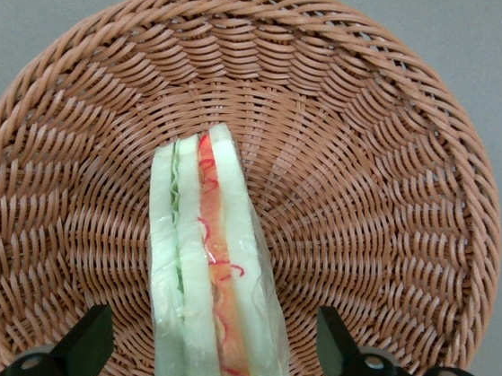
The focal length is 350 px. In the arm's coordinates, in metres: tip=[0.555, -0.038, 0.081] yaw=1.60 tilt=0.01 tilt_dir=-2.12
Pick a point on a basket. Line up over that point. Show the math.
Basket: at (369, 172)
Spot straight below the gripper: (217, 311)
Gap right in the picture ≈ 0.093 m
Gap up in the picture ≈ 0.059 m
Picture right, in the arm's axes = (cos(yaw), sin(yaw)) = (cos(1.60), sin(1.60)) = (-0.029, 1.000)
Picture up, in the arm's axes = (-sin(yaw), cos(yaw)) = (-1.000, -0.029)
Move = gap right × picture right + gap up × picture up = 0.093 × (-0.029, 1.000) + 0.059 × (-1.000, -0.029) = (-0.062, 0.091) m
Goal = tip + move = (0.555, -0.038) + (-0.062, 0.091) = (0.493, 0.053) m
Distance to move = √((-0.062)² + 0.091²) = 0.110 m
Lined up before moving (within 0.02 m)? 0.110 ≥ 0.02, so no
